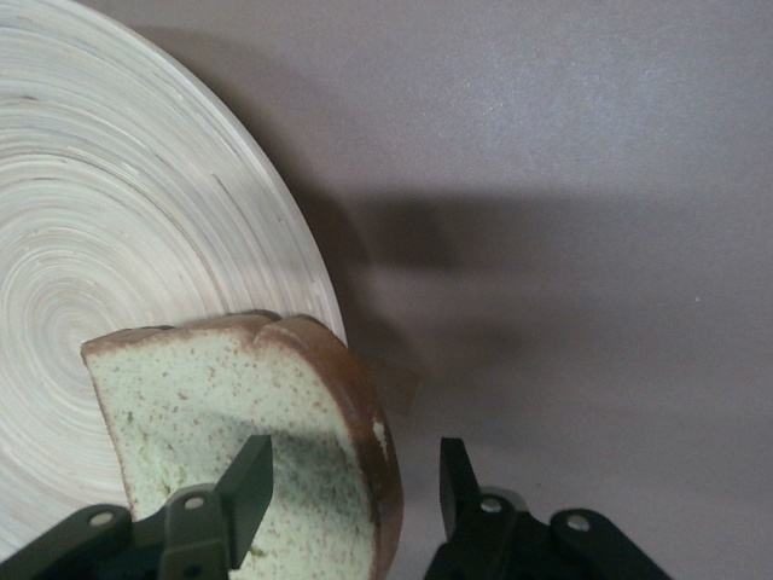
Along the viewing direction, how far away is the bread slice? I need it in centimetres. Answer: 17.9 cm
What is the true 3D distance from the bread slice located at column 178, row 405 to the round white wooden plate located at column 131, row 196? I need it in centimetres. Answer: 8.9 cm
